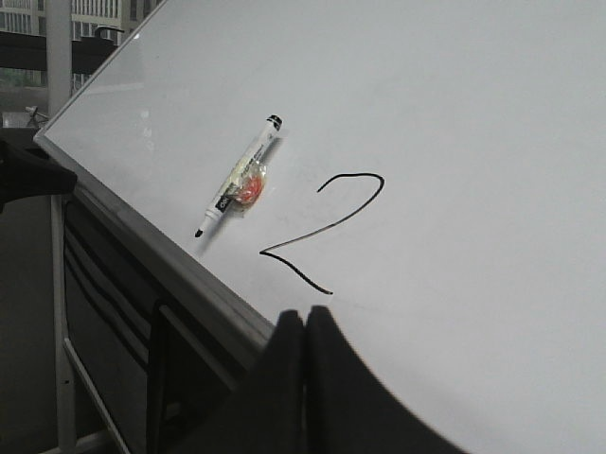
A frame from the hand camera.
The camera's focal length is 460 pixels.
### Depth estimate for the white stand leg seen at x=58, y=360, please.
0.998m.

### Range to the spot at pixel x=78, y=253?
0.769m.

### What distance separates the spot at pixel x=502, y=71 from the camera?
0.371m.

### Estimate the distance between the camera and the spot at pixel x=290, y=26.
0.573m.

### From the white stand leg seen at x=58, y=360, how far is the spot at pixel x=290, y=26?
0.857m.

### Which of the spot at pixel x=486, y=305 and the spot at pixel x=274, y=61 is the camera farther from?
The spot at pixel x=274, y=61.

